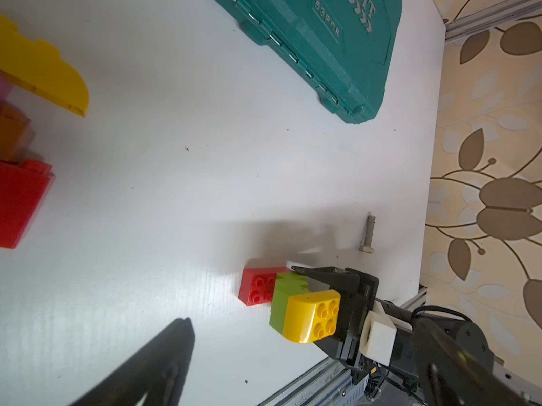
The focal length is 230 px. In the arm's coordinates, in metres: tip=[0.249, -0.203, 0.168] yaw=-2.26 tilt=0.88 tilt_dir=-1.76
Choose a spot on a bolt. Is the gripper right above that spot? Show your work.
Bolt: at (369, 233)
Going straight down, the gripper lands at: (178, 253)
Offset right in the picture ≈ 0.305 m
Offset up in the picture ≈ -0.029 m (measured parallel to the ground, though from here the point appears above the landing spot)
Picture right, in the arm's axes = (cos(yaw), sin(yaw)) = (cos(-2.26), sin(-2.26)) = (-0.636, -0.772)
Picture up, in the arm's axes = (-sin(yaw), cos(yaw)) = (0.772, -0.636)
Move = offset right × picture right + offset up × picture up = 0.305 × (-0.636, -0.772) + (-0.029) × (0.772, -0.636) = (-0.216, -0.217) m
Target = tip + move = (0.249, -0.203) + (-0.216, -0.217) = (0.033, -0.420) m
Distance to move = √((-0.216)² + (-0.217)²) = 0.306 m
Lined up (within 0.02 m)? 0.306 ≥ 0.02, so no
